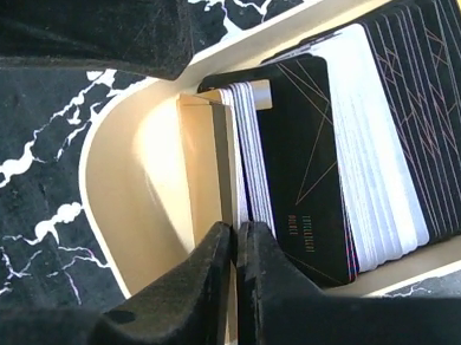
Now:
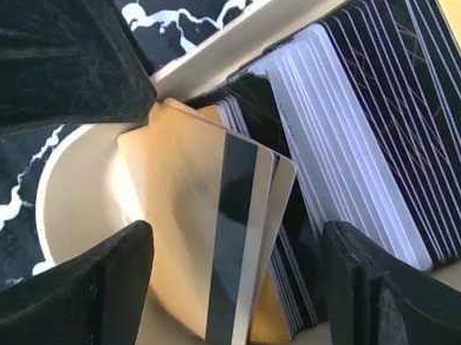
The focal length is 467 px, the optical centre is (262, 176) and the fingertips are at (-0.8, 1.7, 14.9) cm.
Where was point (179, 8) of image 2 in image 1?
out of view
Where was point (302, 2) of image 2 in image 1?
[346, 3]
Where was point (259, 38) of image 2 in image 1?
[300, 29]
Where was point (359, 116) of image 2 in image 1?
[383, 106]
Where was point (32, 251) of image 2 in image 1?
[39, 207]
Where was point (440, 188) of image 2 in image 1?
[445, 171]
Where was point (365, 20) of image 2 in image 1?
[400, 25]
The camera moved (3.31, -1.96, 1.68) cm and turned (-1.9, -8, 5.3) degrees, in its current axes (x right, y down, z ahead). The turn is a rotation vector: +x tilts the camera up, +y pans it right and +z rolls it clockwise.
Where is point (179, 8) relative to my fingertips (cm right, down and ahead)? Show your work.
Same point in image 1: out of view, so can't triangulate
Depth by eye ≈ 17.9 cm
Right of the camera = (x - centre x) × depth / focal length = (179 - 262) × 17.9 / 467 = -3.2 cm
Down from the camera = (y - centre y) × depth / focal length = (8 - 176) × 17.9 / 467 = -6.4 cm
From the fingertips = (right, down, depth) - fingertips = (-3.2, -6.4, 17.9) - (-0.8, 1.7, 14.9) = (-2.4, -8.1, 3.0) cm
Between the fingers? no
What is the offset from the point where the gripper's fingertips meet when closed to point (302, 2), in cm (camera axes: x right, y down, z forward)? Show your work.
Same point in image 1: (346, 3)
Lens distortion: small
With the camera's turn undone = (346, 3) rotated by (1.9, 8, -5.3) degrees = (399, -32)
Disparity in x = 399 - 302 = 97 px
Pixels from centre = 399 - 262 = 137 px
Depth = (focal length × move right - pixels from centre × move ahead) / disparity = (467 × 3.31 - 137 × 1.68) / 97 = (1545.77 - 230.16) / 97 = 1315.61 / 97 = 13.6 cm
Right of the camera = (x - centre x) × depth / focal length = (302 - 262) × 13.6 / 467 = 1.2 cm
Down from the camera = (y - centre y) × depth / focal length = (2 - 176) × 13.6 / 467 = -5.1 cm
From the fingertips = (right, down, depth) - fingertips = (1.2, -5.1, 13.6) - (-0.8, 1.7, 14.9) = (2.0, -6.8, -1.3) cm
Between the fingers? no
